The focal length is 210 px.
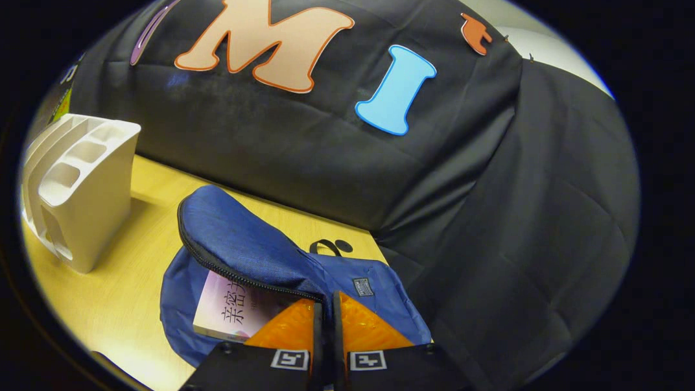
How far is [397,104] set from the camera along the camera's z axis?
0.50 metres

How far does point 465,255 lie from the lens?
0.69 metres

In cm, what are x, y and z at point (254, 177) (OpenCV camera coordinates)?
(-24.6, -5.5, 51.4)

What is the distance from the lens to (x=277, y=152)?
492 mm

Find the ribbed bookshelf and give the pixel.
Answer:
[81,190]

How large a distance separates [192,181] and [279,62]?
409 millimetres

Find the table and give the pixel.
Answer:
(111, 290)

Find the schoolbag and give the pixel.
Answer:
(254,254)

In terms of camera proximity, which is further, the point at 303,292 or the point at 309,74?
the point at 309,74

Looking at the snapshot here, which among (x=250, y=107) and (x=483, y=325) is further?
(x=483, y=325)

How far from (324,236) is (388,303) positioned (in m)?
0.32

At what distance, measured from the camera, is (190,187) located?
0.42 meters

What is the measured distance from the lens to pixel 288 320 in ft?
0.29

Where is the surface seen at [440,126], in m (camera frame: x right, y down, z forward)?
(0.288, -0.243, 0.564)

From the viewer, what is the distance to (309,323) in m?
0.09

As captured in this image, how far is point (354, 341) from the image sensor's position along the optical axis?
75 millimetres

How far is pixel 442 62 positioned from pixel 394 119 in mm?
296

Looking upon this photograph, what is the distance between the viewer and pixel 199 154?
43.8 centimetres

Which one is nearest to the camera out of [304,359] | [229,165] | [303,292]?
[304,359]

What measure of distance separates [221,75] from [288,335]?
0.54 meters
